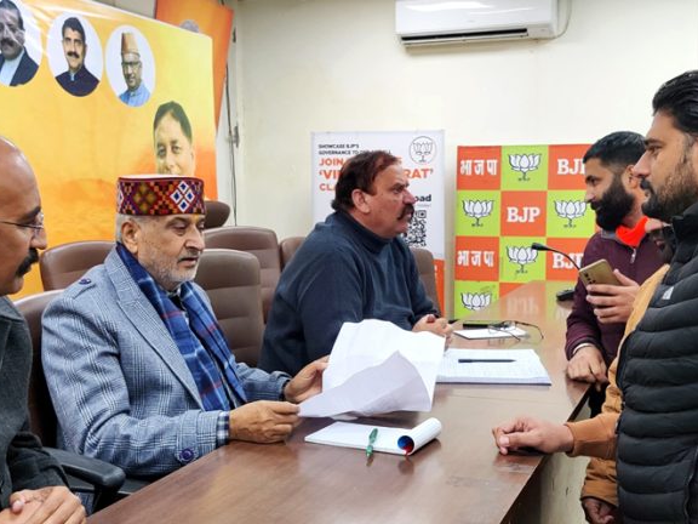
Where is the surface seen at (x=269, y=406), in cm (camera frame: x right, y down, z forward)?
(-16, 30, 155)

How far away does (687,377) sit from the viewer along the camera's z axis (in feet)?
3.99

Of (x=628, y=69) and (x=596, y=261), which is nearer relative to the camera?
(x=596, y=261)

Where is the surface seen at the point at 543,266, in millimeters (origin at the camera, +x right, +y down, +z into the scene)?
(1453, 32, 5586)

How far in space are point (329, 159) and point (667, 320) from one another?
4.89 m

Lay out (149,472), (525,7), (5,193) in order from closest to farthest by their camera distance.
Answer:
1. (5,193)
2. (149,472)
3. (525,7)

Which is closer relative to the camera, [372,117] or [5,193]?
[5,193]

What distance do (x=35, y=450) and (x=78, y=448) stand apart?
169 millimetres

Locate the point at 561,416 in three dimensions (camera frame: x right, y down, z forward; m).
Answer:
(0.48, 0.35, 1.67)

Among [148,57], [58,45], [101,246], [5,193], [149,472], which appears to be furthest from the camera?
[148,57]

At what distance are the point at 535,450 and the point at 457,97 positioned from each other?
193 inches

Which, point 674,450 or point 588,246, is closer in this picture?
point 674,450

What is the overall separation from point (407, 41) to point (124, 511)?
538 centimetres

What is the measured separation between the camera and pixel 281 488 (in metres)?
1.29

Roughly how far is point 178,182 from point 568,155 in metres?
4.13

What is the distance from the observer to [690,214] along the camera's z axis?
4.09 ft

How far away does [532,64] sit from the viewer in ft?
19.1

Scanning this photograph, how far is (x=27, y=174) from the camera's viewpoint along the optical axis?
1.28 m

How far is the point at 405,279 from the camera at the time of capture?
2938 millimetres

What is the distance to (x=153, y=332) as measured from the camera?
1.78 meters

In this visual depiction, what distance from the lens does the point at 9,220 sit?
4.04ft

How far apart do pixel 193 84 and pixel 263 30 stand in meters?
1.75

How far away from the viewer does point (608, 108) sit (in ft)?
18.5
